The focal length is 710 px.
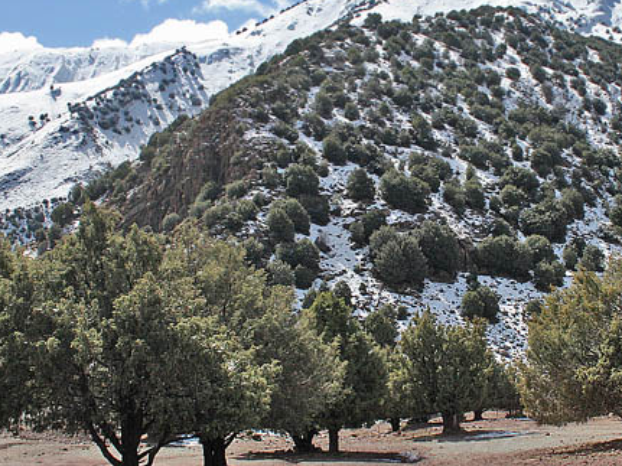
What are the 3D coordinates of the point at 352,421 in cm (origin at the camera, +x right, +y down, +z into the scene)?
(213, 938, 3524)

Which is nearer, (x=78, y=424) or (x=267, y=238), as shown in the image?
(x=78, y=424)

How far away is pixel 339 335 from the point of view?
1422 inches

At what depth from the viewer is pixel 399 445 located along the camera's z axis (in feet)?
129

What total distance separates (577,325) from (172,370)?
17193 mm

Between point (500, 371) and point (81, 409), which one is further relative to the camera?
point (500, 371)

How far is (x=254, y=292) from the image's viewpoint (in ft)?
87.0

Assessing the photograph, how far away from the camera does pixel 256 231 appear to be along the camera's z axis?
259 feet

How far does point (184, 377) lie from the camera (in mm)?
18626

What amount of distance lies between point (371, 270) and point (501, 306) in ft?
48.6

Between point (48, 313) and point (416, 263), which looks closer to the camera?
point (48, 313)

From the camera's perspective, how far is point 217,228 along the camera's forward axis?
7938 cm

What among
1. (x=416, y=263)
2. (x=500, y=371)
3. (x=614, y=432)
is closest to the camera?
(x=614, y=432)

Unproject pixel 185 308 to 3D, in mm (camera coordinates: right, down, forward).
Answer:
(-3443, 2098, 20421)

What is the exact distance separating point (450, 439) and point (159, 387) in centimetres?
2669

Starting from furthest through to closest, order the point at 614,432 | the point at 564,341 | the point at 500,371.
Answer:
1. the point at 500,371
2. the point at 614,432
3. the point at 564,341

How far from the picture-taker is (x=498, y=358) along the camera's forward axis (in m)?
65.4

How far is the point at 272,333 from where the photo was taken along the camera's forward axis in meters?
26.2

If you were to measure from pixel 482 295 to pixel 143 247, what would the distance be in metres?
56.4

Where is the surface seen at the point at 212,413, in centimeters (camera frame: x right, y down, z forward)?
(-250, 471, 1901)

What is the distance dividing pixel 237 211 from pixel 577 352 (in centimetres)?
5690

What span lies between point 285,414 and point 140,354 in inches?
319

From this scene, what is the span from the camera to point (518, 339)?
69227mm
